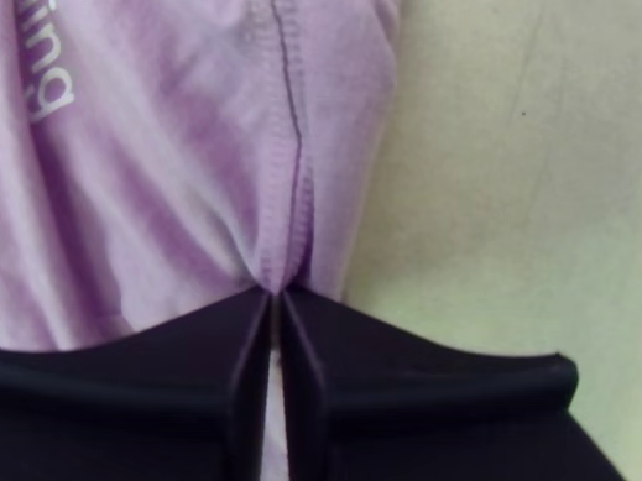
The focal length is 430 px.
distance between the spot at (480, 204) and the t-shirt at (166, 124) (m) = 0.080
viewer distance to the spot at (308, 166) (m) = 0.092
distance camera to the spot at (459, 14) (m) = 0.086
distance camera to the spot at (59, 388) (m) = 0.037
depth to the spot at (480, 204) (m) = 0.104
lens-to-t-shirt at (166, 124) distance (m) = 0.091
